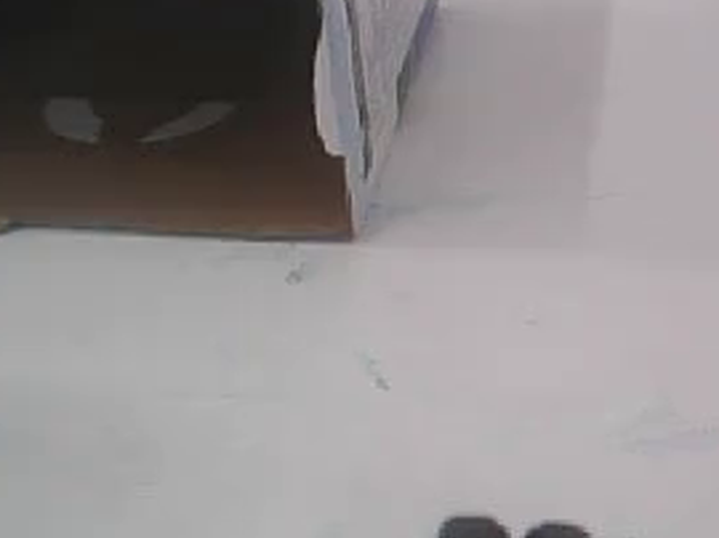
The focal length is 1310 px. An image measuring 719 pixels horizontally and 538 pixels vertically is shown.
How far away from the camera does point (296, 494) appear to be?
0.38 meters

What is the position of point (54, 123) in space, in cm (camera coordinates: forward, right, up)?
(58.9, -13.0, 6.3)

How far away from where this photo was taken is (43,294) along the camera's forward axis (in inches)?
19.00

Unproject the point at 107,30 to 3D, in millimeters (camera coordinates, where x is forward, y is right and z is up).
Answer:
(672, -123, 118)

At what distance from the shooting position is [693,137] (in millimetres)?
546

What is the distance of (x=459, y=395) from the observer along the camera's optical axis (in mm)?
410

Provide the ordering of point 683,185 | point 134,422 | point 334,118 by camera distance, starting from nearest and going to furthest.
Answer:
point 134,422, point 334,118, point 683,185

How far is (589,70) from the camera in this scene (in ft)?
2.00

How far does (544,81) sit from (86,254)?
0.23 metres

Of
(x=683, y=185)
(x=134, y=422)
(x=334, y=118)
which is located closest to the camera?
(x=134, y=422)

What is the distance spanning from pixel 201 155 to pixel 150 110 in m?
0.05

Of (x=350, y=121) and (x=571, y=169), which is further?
(x=571, y=169)

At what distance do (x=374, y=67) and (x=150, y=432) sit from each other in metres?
0.18

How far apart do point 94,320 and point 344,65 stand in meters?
0.12

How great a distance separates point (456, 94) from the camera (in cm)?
59.9

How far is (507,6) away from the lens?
26.99 inches

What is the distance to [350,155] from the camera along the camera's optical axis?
1.570 feet

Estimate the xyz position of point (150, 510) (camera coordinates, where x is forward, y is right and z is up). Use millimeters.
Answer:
(379, -58, -68)

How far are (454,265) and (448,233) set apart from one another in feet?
0.08

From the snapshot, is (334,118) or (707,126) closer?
(334,118)

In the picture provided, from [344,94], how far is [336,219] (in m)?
0.05

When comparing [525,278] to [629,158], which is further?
[629,158]

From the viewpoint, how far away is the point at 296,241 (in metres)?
0.50
